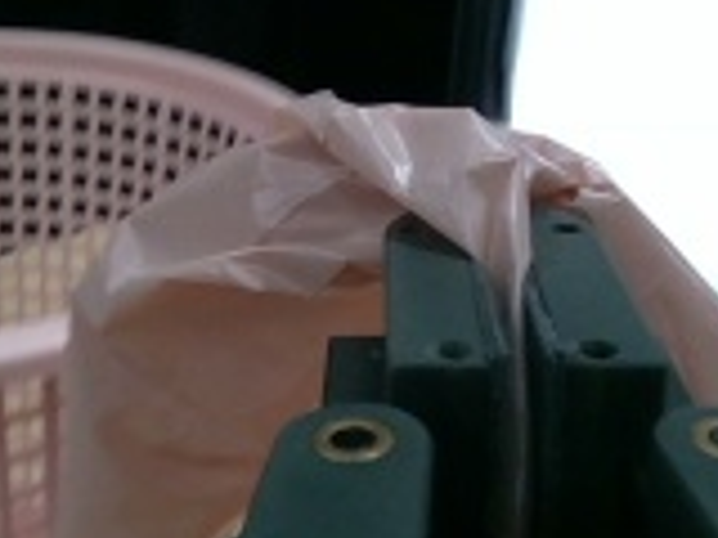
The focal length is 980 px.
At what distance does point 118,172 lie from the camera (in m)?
0.424

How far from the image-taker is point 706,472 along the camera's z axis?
0.219 feet

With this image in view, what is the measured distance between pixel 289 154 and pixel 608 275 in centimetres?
5.8

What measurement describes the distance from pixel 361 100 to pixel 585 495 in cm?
165.8

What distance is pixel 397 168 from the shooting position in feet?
0.379

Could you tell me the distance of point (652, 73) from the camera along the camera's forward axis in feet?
5.997

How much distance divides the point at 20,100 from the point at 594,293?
38.0cm

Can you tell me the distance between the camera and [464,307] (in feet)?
0.287

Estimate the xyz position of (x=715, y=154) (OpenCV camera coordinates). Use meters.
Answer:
(0.669, -0.215, 1.797)

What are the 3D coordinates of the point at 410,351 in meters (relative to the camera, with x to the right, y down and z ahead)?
(0.004, 0.007, 0.080)

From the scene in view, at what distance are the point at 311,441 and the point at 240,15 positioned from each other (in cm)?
172.8

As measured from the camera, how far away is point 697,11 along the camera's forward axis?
1.724 meters

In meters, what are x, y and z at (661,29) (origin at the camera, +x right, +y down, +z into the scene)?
(0.565, -0.448, 1.781)

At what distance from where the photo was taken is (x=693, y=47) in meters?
1.756

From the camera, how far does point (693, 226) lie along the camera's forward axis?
1879 millimetres

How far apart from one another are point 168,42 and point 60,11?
0.675 ft

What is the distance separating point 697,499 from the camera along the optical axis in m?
0.064
